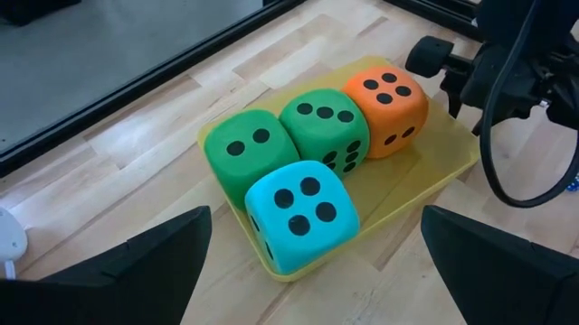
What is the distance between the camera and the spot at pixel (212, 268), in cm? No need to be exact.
30 cm from the camera.
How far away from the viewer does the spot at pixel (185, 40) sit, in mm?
I'd estimate 2000 mm.
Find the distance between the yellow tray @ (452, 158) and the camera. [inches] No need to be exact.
14 in from the camera.
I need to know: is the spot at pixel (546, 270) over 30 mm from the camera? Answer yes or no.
Yes.
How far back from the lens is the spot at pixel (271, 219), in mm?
Approximately 231 mm.
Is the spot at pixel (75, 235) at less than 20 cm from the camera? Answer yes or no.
No.
